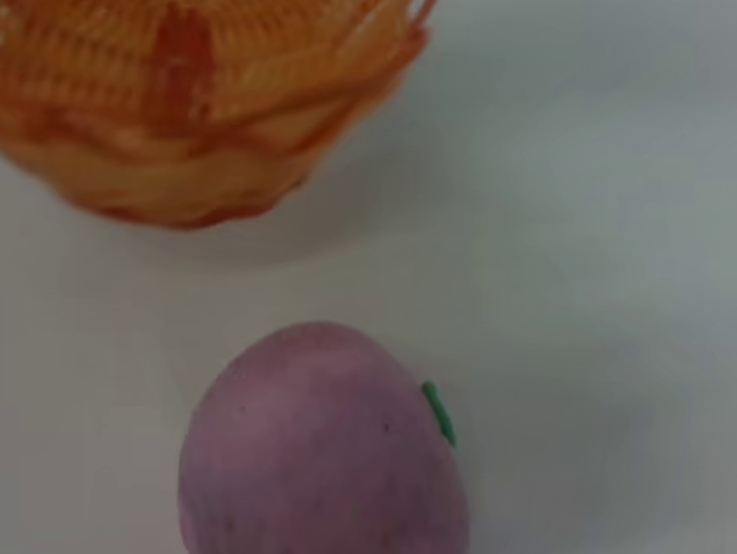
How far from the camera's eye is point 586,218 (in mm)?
341

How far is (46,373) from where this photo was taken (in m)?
0.274

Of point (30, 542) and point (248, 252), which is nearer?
point (30, 542)

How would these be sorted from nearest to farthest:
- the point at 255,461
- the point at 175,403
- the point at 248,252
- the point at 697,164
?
the point at 255,461 < the point at 175,403 < the point at 248,252 < the point at 697,164

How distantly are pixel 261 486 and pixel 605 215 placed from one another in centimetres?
17.5

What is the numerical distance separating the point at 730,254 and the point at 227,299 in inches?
6.13

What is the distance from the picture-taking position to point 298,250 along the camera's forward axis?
31.8cm

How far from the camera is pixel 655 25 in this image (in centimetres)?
44.8

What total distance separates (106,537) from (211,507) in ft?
0.110

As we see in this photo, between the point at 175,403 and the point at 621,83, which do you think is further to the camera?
the point at 621,83

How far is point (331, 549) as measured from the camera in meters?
0.210

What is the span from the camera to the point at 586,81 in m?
0.407

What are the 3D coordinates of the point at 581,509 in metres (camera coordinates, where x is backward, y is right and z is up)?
(-0.253, 0.050, -0.055)

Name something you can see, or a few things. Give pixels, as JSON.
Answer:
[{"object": "basket", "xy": [164, 37]}]

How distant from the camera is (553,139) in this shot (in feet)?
1.230

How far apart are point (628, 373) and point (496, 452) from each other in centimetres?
4.9

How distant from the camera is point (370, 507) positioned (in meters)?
0.211

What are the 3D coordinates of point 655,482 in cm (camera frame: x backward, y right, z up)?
(-26.0, 7.0, -5.0)
